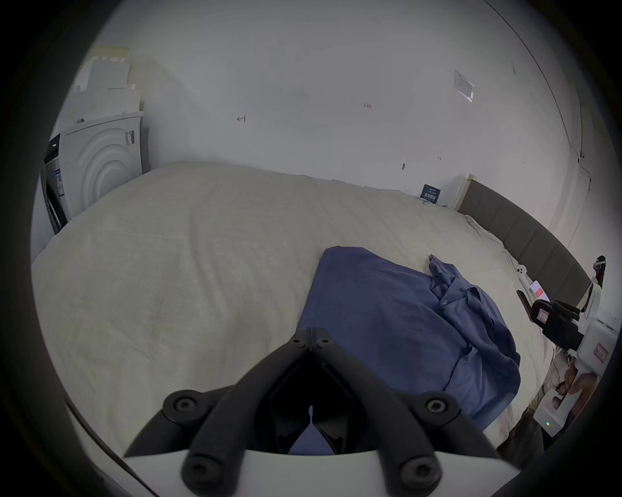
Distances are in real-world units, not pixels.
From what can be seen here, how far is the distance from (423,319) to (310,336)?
0.268 m

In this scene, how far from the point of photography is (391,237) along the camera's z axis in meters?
0.487

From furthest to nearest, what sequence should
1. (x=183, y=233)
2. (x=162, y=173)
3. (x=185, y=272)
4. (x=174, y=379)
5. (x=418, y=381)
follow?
1. (x=162, y=173)
2. (x=183, y=233)
3. (x=185, y=272)
4. (x=418, y=381)
5. (x=174, y=379)

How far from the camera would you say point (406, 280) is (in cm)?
33.7

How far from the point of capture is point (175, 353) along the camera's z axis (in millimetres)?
151

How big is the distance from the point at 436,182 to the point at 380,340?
1305mm

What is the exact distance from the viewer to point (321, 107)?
764 mm

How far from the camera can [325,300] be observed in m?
0.267

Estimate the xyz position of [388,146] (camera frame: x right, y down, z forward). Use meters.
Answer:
(0.454, -0.604, 0.911)

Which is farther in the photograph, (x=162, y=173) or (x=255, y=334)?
(x=162, y=173)

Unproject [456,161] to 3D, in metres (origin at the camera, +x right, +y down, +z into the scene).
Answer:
(1.058, -0.640, 0.966)

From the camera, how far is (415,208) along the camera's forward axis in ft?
2.667

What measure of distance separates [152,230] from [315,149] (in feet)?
2.814

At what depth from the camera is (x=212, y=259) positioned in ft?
0.926

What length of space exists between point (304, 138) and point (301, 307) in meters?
0.899

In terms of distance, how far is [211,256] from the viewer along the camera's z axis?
0.944 ft

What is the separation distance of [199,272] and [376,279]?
0.305 m

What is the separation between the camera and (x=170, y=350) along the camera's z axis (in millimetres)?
151

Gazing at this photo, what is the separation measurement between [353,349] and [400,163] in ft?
3.701

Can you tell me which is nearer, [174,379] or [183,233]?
[174,379]

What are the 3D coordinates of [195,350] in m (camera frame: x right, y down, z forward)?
(-0.133, 0.117, 0.163)

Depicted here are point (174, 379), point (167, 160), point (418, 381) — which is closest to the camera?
point (174, 379)
